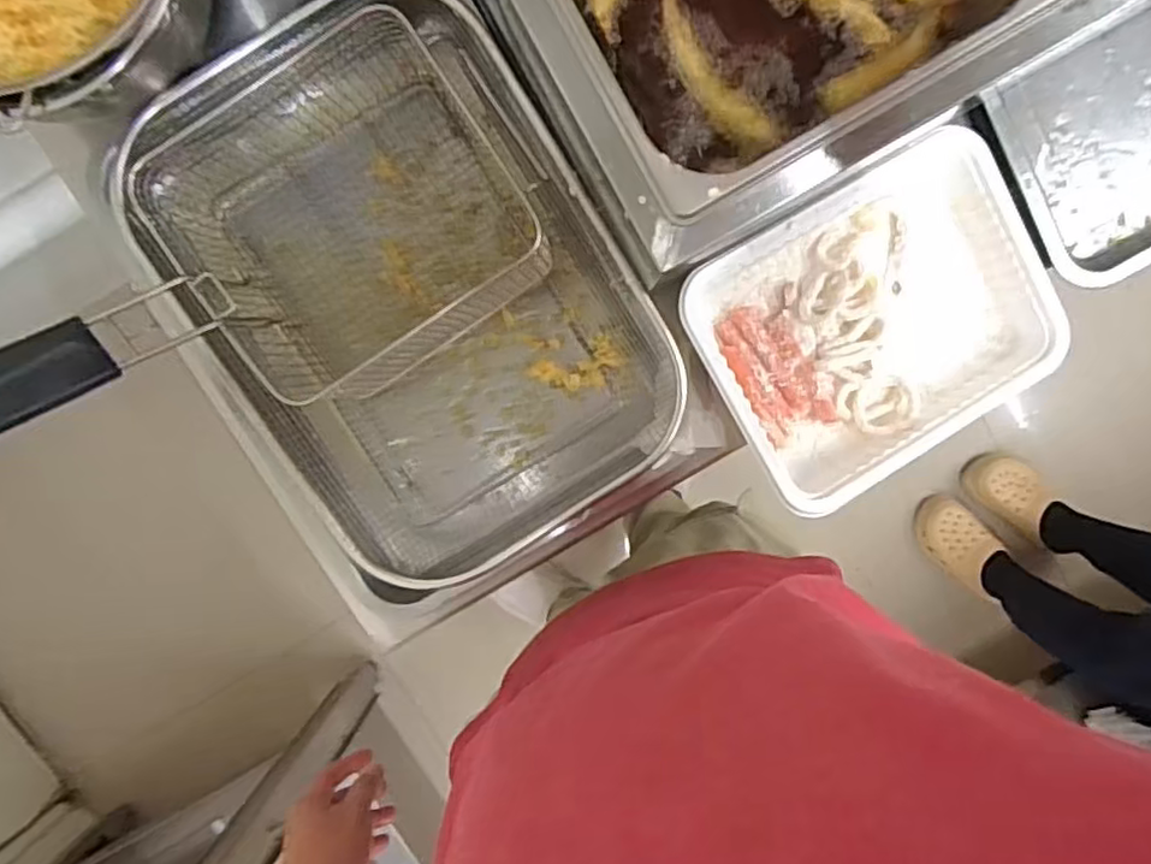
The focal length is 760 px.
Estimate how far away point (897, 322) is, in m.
0.54
